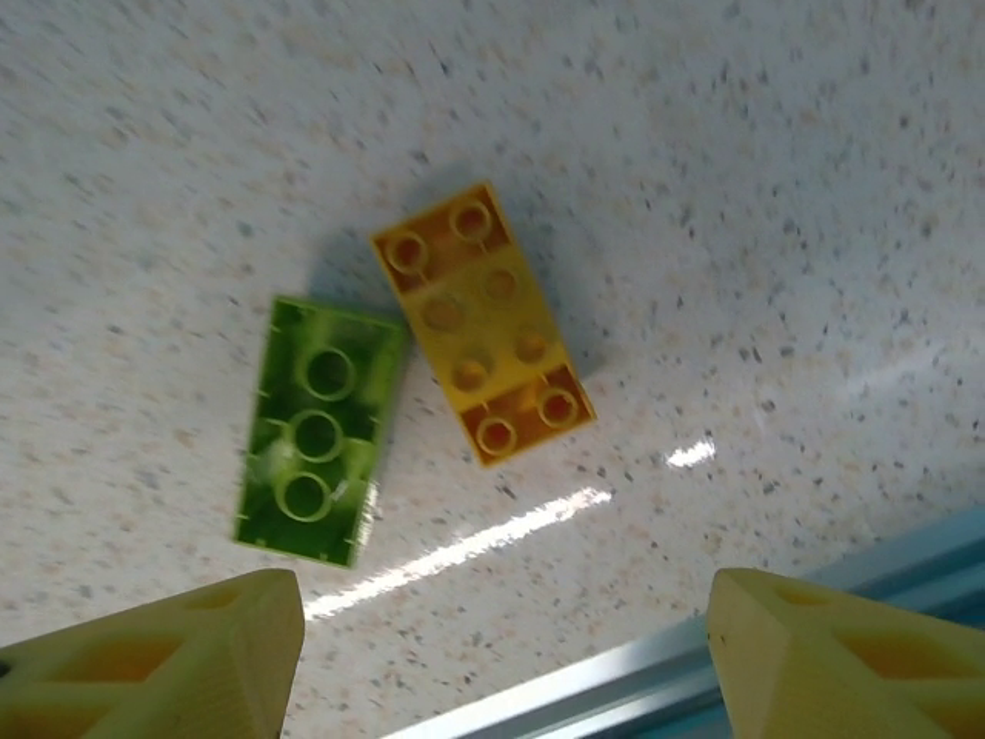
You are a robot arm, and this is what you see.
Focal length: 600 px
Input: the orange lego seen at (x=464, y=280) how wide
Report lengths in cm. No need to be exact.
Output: Looks like 3 centimeters.
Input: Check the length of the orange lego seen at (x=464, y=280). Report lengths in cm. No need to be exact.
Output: Looks like 6 centimeters.
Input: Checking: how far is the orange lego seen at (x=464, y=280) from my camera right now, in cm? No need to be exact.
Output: Somewhere near 14 centimeters.
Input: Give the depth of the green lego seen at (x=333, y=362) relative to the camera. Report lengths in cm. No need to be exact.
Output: Looks like 15 centimeters.
